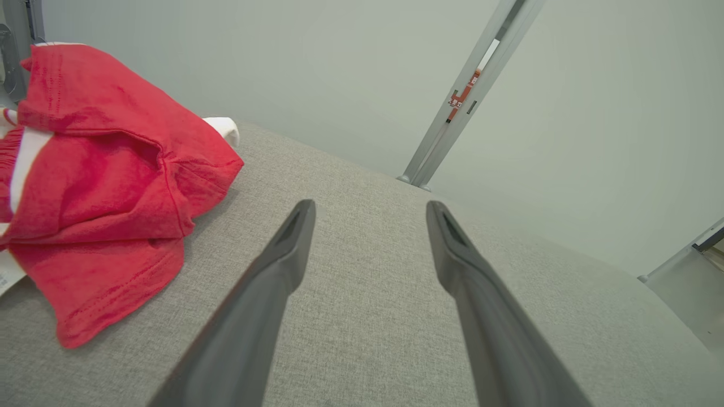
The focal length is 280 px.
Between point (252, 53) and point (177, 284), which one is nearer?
point (177, 284)

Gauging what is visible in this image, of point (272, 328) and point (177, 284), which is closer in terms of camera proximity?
point (272, 328)

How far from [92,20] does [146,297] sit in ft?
2.653

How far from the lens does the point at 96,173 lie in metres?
0.173

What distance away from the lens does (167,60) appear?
0.655 meters

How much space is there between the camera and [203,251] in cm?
22.2

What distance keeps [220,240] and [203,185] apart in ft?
0.165

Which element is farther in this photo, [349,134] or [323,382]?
[349,134]

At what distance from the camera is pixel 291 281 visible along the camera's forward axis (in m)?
0.081

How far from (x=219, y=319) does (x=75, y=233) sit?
0.166 meters

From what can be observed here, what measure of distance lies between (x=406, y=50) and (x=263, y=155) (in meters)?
0.443

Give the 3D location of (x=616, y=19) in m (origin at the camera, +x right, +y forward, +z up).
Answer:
(0.549, 0.562, 0.375)

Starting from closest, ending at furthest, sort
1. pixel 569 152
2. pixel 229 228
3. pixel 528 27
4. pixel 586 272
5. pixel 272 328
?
pixel 272 328, pixel 229 228, pixel 586 272, pixel 528 27, pixel 569 152

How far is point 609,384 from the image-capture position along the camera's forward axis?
0.907 ft

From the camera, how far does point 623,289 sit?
490 millimetres

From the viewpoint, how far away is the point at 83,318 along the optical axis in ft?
0.481

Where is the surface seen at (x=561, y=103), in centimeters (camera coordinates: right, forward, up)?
(48.7, 65.9, 22.1)

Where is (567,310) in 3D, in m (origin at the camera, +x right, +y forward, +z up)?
(0.267, 0.349, -0.151)

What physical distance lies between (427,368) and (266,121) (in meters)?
0.680

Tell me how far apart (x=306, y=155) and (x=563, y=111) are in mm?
650

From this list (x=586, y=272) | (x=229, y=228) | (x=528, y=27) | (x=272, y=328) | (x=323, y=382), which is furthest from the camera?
(x=528, y=27)

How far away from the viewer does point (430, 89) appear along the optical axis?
2.185ft

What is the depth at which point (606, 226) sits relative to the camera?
0.845 m
